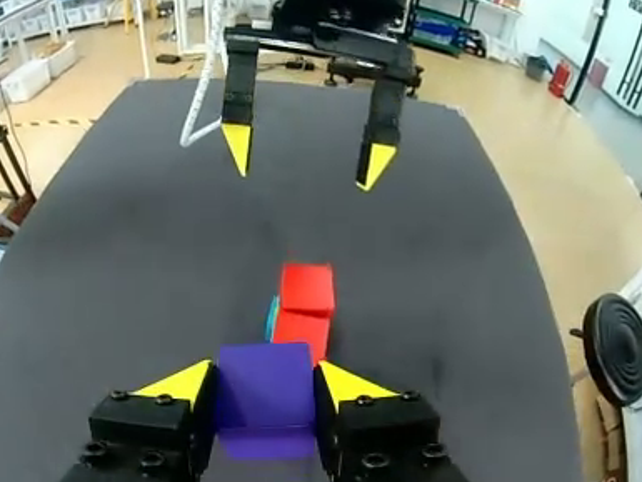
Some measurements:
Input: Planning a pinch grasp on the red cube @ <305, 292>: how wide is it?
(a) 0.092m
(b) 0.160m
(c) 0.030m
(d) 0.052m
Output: c
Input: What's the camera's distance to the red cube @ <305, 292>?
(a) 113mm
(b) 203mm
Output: b
